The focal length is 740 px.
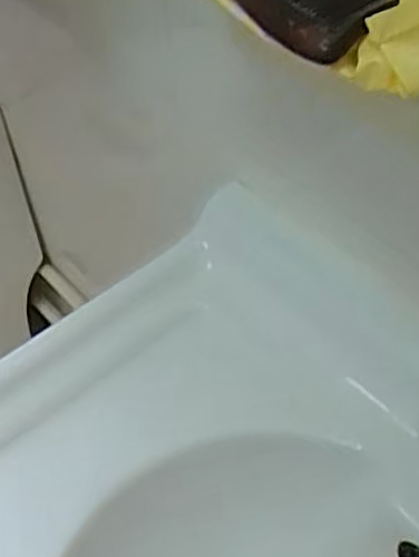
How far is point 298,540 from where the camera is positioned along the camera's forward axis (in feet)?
1.813

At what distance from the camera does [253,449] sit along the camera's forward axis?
569 millimetres

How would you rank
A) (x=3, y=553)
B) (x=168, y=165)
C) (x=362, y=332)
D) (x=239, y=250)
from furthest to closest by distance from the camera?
(x=168, y=165), (x=239, y=250), (x=362, y=332), (x=3, y=553)

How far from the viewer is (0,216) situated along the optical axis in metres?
1.224

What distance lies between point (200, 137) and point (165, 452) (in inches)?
33.45

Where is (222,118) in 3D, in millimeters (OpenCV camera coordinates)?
(23, -279, 1294)

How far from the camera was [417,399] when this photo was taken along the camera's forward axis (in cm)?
54.9

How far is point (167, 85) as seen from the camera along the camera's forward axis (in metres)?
1.266

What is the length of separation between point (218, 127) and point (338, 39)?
3.266 feet

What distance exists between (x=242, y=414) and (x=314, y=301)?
4.33 inches

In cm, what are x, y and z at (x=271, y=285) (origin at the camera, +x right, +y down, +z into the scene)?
(5.3, 0.6, 62.7)

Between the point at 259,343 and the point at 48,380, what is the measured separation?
17.4 centimetres

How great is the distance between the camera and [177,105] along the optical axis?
1292mm

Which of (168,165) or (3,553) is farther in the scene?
(168,165)

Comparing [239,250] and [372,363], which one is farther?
[239,250]

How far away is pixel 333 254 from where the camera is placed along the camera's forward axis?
1.977 ft

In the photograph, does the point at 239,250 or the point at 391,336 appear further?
the point at 239,250

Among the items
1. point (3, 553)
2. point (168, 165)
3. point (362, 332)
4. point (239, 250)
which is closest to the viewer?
point (3, 553)

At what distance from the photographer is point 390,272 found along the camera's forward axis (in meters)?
0.570

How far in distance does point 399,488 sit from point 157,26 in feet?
3.006

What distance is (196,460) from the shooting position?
565 mm

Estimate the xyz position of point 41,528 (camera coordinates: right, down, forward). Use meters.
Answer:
(-0.121, 0.180, 0.533)

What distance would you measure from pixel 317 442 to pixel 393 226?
179 millimetres
